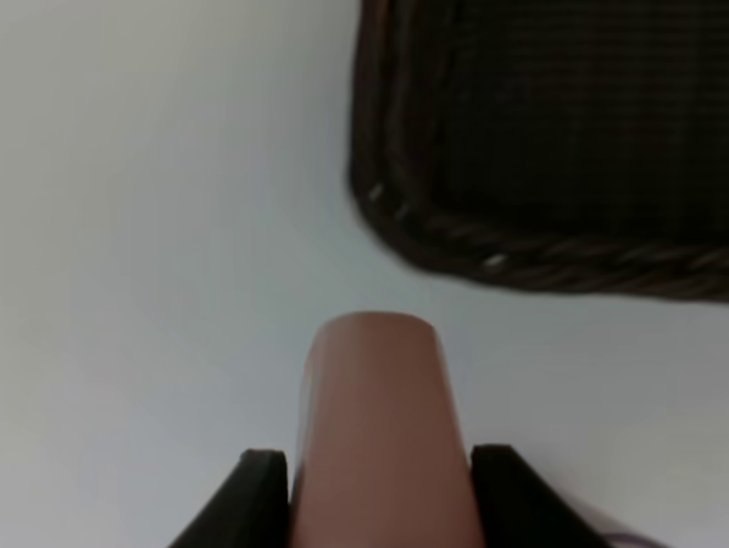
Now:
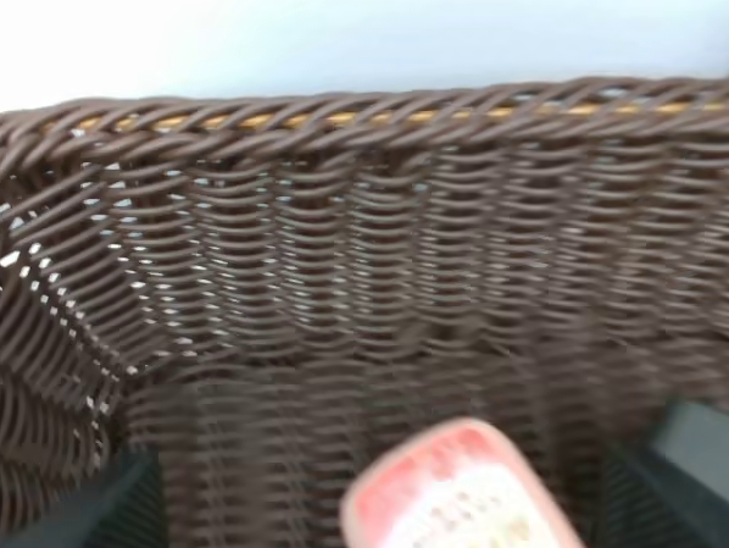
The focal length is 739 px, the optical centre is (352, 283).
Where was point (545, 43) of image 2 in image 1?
out of view
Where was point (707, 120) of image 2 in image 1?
out of view
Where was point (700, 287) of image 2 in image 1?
out of view
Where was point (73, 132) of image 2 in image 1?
out of view
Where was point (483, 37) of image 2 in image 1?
out of view
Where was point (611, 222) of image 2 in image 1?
out of view
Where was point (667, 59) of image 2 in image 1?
out of view
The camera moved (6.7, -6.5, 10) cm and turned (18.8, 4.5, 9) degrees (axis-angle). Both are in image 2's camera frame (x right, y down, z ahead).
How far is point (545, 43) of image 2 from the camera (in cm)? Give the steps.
Same point in image 1: out of view, so can't triangulate
Estimated depth: about 25.9 cm
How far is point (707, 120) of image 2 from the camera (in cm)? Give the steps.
Same point in image 1: out of view, so can't triangulate
Estimated depth: about 19.0 cm
